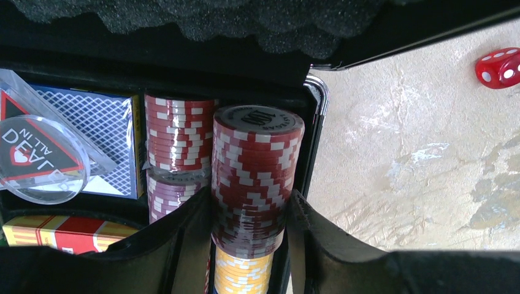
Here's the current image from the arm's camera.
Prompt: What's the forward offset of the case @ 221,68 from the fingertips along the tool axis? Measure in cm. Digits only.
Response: 3.2

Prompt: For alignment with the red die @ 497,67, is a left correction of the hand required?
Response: No

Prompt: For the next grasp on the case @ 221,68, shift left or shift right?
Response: left

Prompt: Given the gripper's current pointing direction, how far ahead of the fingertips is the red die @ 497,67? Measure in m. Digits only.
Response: 0.050

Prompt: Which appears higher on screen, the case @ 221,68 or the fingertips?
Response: The case @ 221,68

